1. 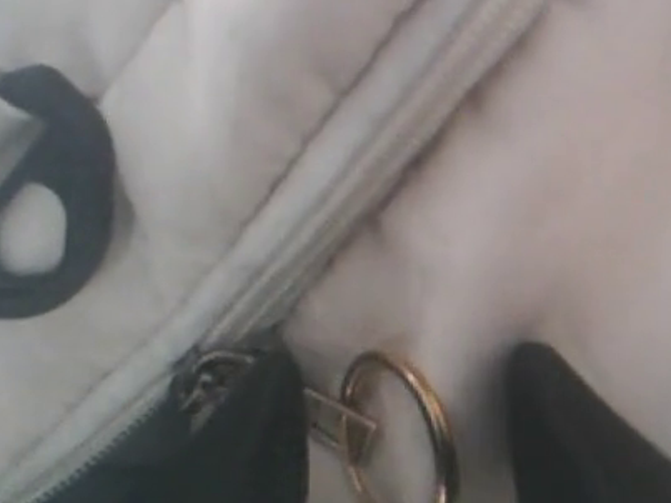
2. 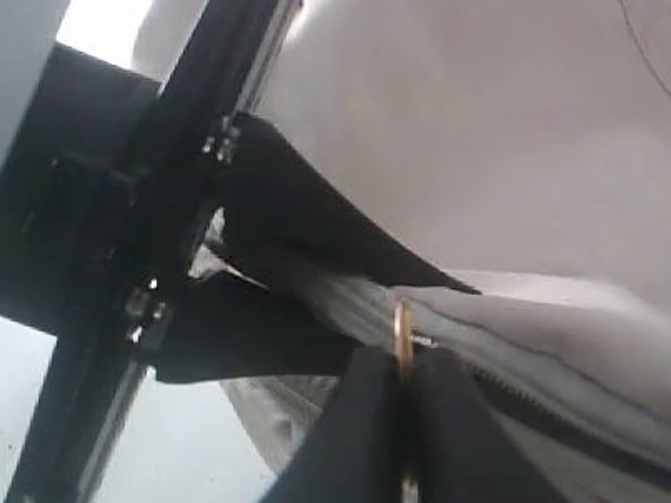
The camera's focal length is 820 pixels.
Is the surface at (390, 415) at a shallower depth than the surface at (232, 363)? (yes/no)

yes

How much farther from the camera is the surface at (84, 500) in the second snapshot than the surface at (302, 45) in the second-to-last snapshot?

10.6 cm

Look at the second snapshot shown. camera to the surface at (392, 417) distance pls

9.9 cm

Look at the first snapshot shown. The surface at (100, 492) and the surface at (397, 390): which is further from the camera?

the surface at (100, 492)

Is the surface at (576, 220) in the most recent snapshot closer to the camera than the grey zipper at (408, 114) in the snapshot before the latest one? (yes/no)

no

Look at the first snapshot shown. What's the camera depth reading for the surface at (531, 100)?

9.6 cm

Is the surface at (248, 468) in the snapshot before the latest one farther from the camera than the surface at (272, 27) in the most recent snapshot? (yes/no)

no

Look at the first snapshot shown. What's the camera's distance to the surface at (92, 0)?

10.3 cm

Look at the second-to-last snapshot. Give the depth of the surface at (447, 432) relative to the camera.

11.2 cm

